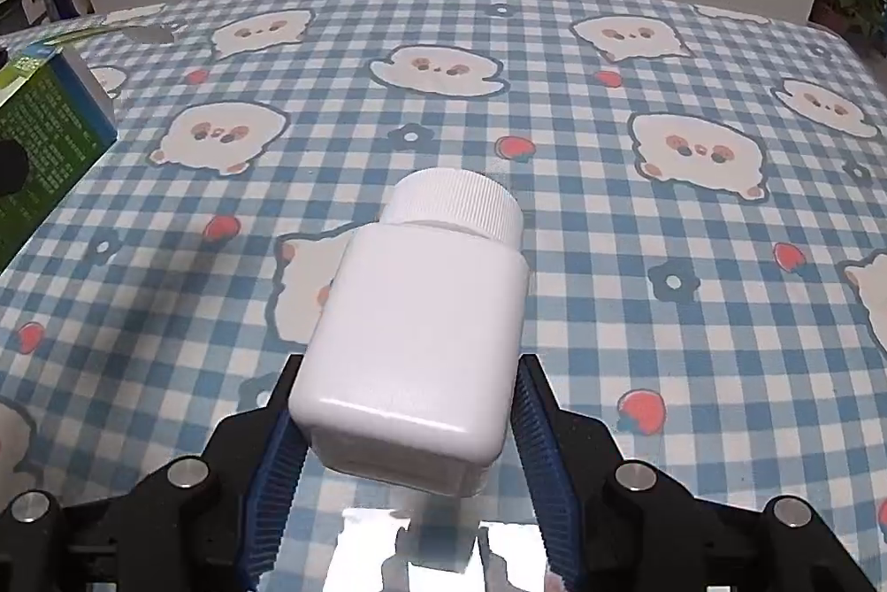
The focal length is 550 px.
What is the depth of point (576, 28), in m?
0.446
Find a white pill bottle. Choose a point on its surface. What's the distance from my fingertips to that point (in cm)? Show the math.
Where the fingertips would meet: pixel (423, 386), depth: about 12.9 cm
White pill bottle: pixel (418, 347), depth: about 9.7 cm
Ahead = object depth - fingertip depth = 9.7 - 12.9 = -3.2 cm
Right of the fingertips: about -0.1 cm
Down from the fingertips: about -1.7 cm
Total distance = sqrt(ahead^2 + right^2 + down^2) = sqrt((-3.2)^2 + (-0.1)^2 + (-1.7)^2) = 3.6 cm
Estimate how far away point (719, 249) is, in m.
0.280
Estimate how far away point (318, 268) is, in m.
0.291
